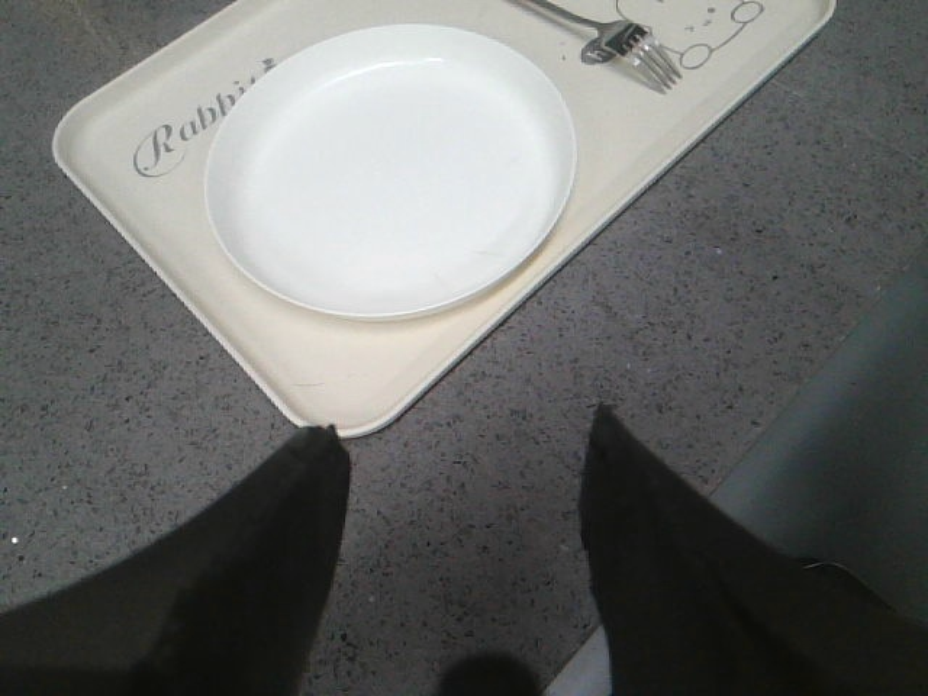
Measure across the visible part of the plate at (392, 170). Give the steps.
Physical size: about 18.2 cm
Opposite edges: (206, 171), (573, 171)
Size in the image = 573 - 206 = 367 px
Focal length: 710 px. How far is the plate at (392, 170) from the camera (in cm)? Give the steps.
Depth = focal length * physical size / size in the image = 710 * 18.2 / 367 = 35.2 cm
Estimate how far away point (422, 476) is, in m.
0.294
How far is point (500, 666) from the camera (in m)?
0.257
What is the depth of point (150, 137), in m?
0.399
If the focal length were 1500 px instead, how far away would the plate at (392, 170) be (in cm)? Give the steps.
Depth = focal length * physical size / size in the image = 1500 * 18.2 / 367 = 74.4 cm
